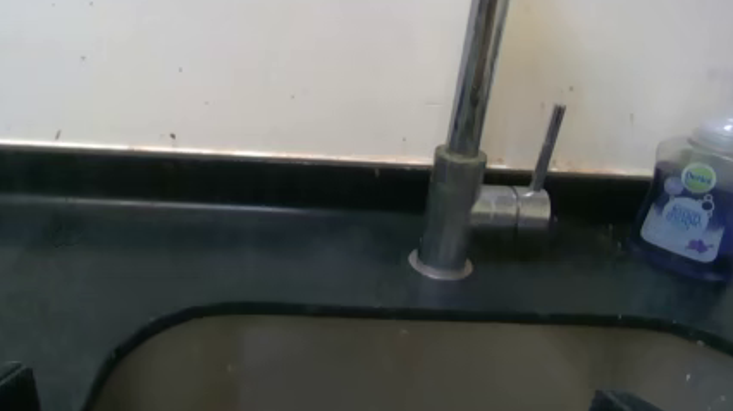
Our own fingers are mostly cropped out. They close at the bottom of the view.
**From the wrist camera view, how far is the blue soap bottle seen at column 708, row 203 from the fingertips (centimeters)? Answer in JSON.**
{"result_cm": 45.0}

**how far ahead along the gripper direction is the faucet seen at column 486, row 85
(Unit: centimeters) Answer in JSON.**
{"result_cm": 30.0}

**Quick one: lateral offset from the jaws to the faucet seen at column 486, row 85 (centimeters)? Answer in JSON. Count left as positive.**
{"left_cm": -11.1}

